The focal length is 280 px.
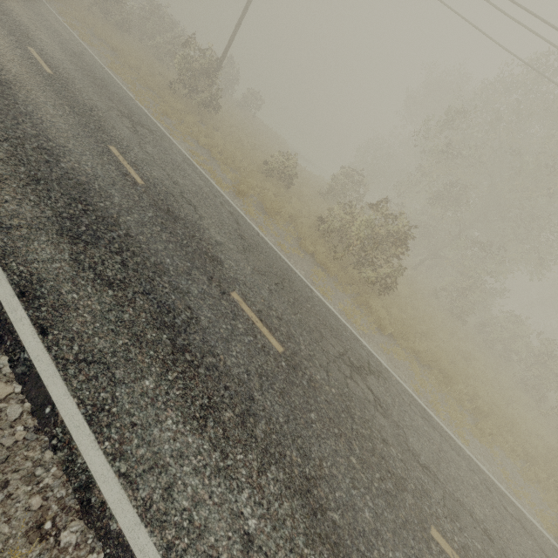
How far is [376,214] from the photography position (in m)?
11.7

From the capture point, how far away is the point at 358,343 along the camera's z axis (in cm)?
856

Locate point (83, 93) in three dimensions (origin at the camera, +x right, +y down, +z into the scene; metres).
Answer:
(-6.70, -6.34, 9.55)

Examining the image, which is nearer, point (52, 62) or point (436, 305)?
point (52, 62)

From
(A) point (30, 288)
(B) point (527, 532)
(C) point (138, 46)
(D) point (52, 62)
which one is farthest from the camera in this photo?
(C) point (138, 46)

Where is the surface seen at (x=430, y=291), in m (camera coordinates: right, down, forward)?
(10.32, 0.86, 19.03)

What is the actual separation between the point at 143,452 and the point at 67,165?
640cm

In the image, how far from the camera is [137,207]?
22.1 feet

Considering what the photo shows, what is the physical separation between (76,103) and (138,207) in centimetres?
514

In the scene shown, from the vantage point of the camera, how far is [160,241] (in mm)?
6355

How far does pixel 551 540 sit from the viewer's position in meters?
7.13

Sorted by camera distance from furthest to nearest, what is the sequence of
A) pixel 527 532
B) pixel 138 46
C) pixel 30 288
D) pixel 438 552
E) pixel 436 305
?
pixel 138 46 → pixel 436 305 → pixel 527 532 → pixel 438 552 → pixel 30 288

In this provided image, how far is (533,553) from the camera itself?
6.24m

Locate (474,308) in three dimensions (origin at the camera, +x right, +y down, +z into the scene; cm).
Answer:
(1215, 181, 1731)

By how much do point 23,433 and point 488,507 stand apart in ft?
29.9

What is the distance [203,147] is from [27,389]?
13.3 meters

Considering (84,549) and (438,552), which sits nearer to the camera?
(84,549)

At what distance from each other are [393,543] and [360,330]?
5909 mm

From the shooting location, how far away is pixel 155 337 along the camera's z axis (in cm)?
458

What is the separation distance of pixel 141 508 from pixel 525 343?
69.1 feet

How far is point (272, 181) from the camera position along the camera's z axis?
52.4ft

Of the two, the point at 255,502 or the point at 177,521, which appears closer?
the point at 177,521

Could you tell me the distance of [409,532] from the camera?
470 centimetres
